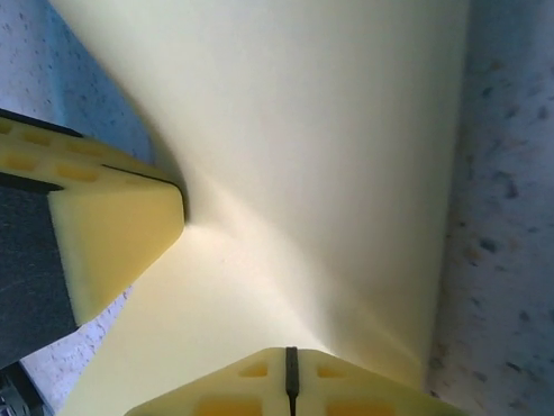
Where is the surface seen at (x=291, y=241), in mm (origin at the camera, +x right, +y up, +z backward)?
(3, -8, -102)

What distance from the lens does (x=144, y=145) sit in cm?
13.5

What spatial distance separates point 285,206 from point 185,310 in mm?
65

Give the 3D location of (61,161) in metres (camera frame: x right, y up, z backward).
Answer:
(-0.053, 0.011, -0.108)

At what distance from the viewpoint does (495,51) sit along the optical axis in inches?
2.46

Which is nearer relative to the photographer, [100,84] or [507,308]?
[507,308]

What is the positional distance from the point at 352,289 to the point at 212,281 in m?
0.050

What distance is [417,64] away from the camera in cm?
7.1

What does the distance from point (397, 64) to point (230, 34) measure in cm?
4.2

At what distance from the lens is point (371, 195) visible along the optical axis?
84 millimetres

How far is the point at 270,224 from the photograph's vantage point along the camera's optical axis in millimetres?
106

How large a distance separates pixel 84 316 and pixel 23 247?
0.022m

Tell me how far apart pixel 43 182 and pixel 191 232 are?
4.6 centimetres

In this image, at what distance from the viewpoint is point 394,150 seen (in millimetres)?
78

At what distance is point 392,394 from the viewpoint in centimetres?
6.9

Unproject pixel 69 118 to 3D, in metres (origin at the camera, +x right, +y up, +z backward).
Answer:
(-0.079, 0.034, -0.167)

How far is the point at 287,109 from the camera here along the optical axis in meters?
0.092

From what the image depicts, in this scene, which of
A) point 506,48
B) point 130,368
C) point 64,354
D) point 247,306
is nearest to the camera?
point 506,48

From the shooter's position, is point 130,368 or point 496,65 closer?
point 496,65

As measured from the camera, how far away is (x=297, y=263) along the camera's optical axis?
0.103 meters

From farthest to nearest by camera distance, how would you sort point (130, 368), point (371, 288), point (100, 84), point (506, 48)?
point (130, 368)
point (100, 84)
point (371, 288)
point (506, 48)

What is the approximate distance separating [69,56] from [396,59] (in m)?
0.125

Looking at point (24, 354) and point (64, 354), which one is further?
point (64, 354)
